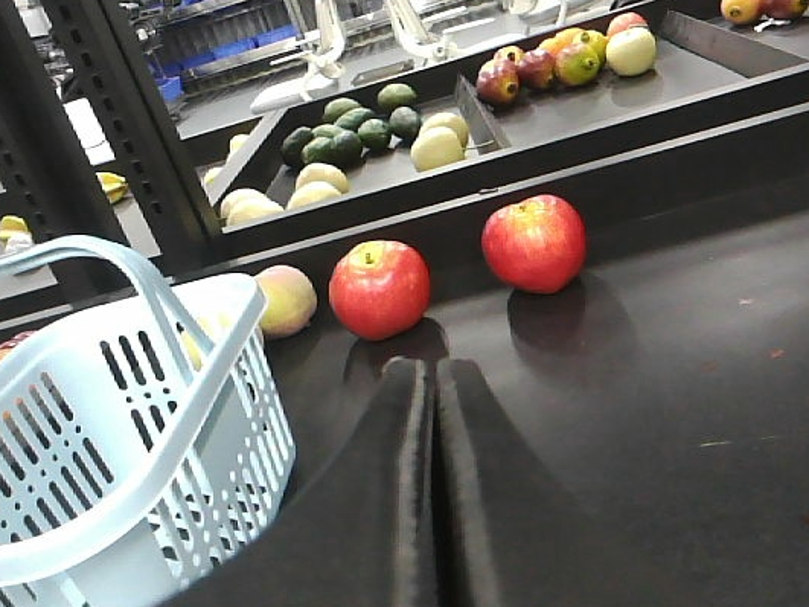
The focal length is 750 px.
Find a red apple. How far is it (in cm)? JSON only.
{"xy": [532, 241], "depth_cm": 68.2}
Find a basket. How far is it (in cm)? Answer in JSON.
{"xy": [113, 467], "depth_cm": 60.9}
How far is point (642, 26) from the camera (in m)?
1.311
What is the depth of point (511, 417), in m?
0.564
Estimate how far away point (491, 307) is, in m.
0.732
